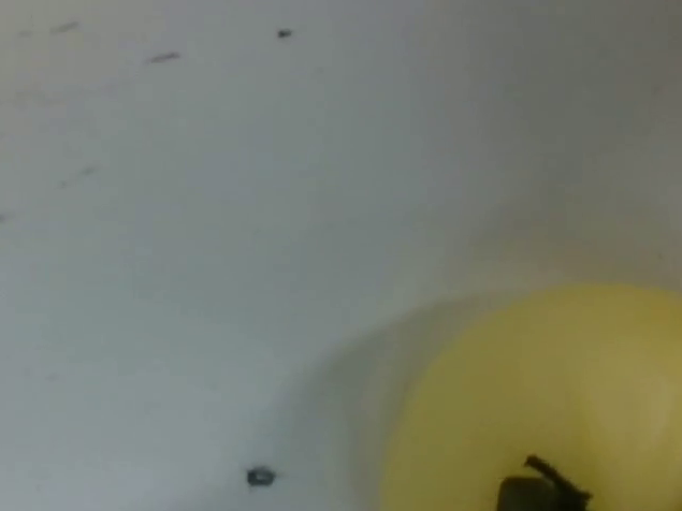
1. Estimate the distance between the camera and the surface at (28,216). In inches, please. Leave out the unit.
5.0
2. How do the surface at (648,447) and the surface at (394,233) compare, which is closer to the camera?
surface at (648,447)
3. Find the depth of the surface at (153,42). In inches, please. Leave out the unit.
5.0
4. From the camera, how far is the surface at (70,259) in inches? Leave out the unit.
5.1
5. How far is the surface at (368,88) from where the picture was taken in inches? Leave out the unit.
5.2
6. Camera distance of the surface at (484,29) in inches? Leave out the unit.
5.2
